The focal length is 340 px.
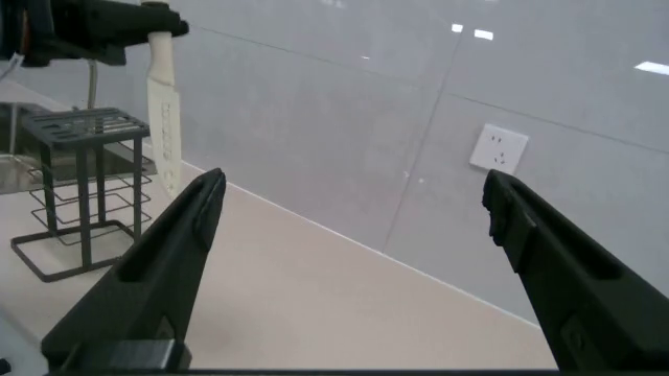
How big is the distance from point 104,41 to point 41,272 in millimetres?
367

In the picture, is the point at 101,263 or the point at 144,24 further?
the point at 101,263

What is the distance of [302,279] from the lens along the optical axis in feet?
2.09

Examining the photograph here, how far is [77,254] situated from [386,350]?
0.51 meters

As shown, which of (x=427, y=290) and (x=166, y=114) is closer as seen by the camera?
(x=166, y=114)

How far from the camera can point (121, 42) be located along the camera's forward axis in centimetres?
31.3

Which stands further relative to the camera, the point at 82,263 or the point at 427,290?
the point at 427,290

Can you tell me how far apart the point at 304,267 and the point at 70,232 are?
0.41 m

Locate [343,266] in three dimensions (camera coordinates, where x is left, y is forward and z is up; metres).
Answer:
(-0.024, 0.707, -0.167)

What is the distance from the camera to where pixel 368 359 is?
51.6cm

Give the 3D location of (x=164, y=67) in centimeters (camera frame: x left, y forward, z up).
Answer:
(15.5, 31.5, 11.1)

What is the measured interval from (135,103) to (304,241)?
0.86 meters

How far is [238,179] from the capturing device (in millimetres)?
946

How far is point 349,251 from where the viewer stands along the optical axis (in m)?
0.77

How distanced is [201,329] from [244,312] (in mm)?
70

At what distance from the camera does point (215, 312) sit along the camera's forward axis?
1.677ft

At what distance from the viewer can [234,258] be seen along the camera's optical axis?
2.072 feet

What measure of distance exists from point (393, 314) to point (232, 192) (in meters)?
0.48

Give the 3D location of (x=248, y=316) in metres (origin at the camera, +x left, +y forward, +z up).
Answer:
(0.128, 0.521, -0.201)

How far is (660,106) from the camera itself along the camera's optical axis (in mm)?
507

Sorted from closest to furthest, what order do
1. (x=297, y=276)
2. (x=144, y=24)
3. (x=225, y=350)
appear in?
1. (x=144, y=24)
2. (x=225, y=350)
3. (x=297, y=276)

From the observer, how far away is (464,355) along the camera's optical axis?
58.3 cm

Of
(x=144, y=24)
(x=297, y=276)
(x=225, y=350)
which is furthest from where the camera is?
(x=297, y=276)
